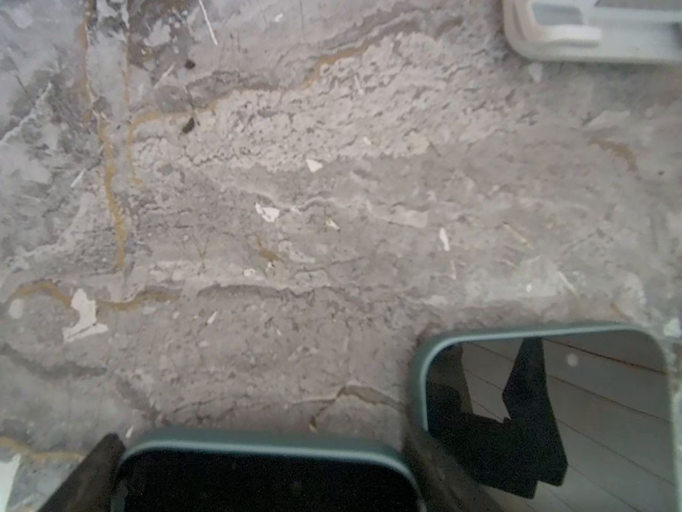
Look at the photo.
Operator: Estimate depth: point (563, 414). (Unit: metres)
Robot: Maybe 0.12 m.
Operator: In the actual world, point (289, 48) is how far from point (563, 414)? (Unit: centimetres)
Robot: Looks like 13 cm.
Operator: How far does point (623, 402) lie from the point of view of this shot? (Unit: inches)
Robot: Around 5 in.
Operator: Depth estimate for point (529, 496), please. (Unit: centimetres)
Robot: Looks like 11 cm.
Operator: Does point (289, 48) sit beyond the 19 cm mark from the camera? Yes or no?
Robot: No.
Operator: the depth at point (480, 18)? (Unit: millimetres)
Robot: Point (480, 18) sits about 126 mm away.
